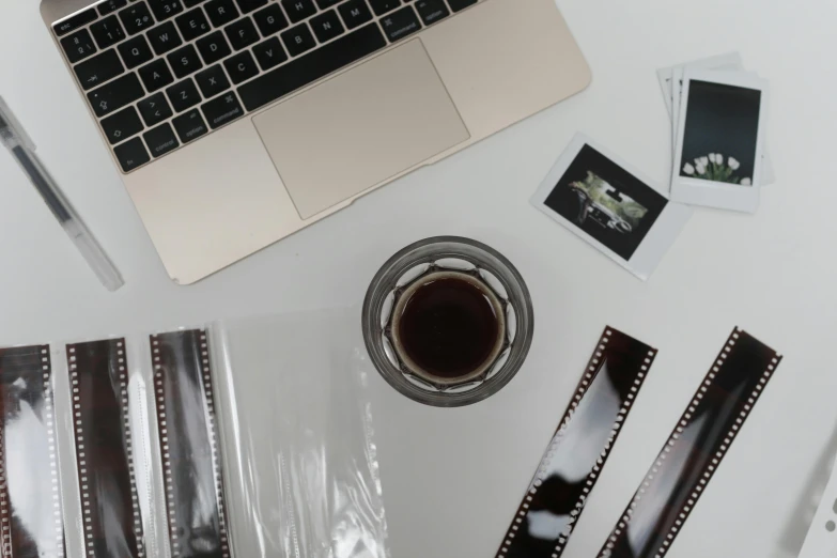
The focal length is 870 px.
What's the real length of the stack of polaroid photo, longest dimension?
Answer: 9.3 centimeters.
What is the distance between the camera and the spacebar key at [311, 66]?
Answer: 51.0 centimeters.
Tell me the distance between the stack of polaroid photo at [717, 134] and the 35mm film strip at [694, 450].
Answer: 19.5 centimeters.
